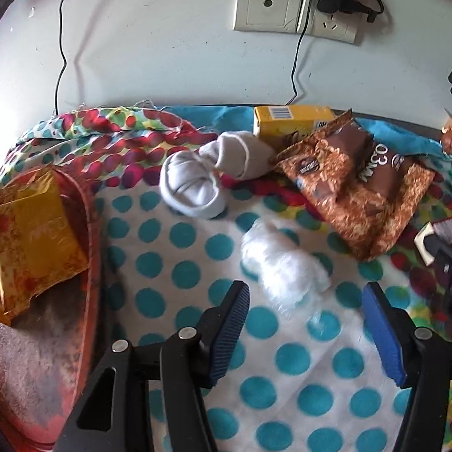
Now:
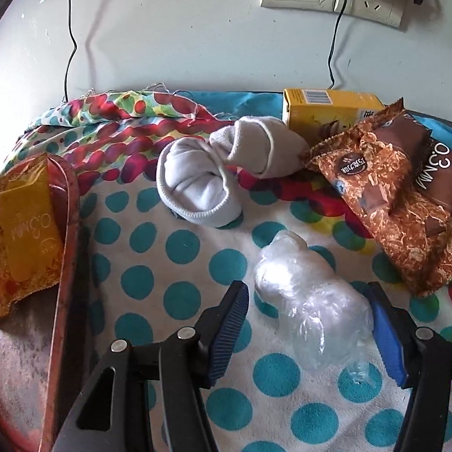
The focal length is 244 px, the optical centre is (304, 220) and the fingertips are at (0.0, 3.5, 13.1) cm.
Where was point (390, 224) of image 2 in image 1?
[337, 208]
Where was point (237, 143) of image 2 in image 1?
[222, 154]
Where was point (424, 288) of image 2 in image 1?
[368, 255]
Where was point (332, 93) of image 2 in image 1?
[293, 108]
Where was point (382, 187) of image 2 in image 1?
[330, 182]
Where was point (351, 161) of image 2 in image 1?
[308, 163]
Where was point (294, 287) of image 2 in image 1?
[270, 260]
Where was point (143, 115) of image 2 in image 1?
[133, 129]
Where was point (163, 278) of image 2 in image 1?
[170, 260]
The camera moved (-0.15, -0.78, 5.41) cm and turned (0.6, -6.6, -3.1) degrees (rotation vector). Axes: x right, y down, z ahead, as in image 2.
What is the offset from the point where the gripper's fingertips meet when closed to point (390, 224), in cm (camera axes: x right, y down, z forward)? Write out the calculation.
Match in image 1: (337, 208)
Lens distortion: too large to triangulate
Depth by eye ≈ 14.0 cm
Right of the camera ≈ 5.1 cm
Down from the camera ≈ 0.2 cm
Offset = (right, down, depth) - fingertips = (5.1, 0.2, 14.0) - (0.0, 3.5, 13.1) = (5.1, -3.3, 0.9) cm
Between the fingers? no
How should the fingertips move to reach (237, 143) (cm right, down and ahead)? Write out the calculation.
Match in image 1: (222, 154)
Lens distortion: too large to triangulate
Depth by eye ≈ 14.1 cm
Right of the camera ≈ -4.1 cm
Down from the camera ≈ -4.8 cm
Offset = (right, down, depth) - fingertips = (-4.1, -4.8, 14.1) - (0.0, 3.5, 13.1) = (-4.1, -8.3, 1.0) cm
Between the fingers? no
